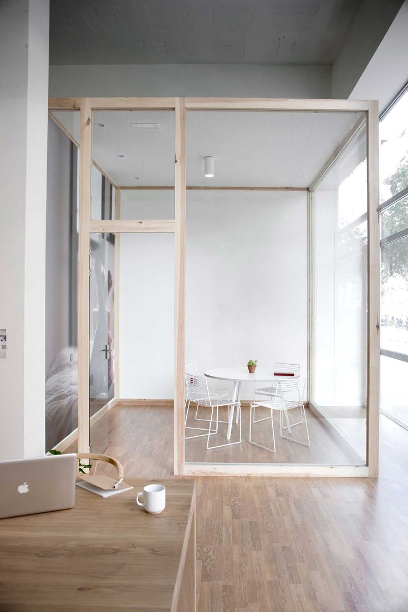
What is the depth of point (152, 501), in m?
1.533
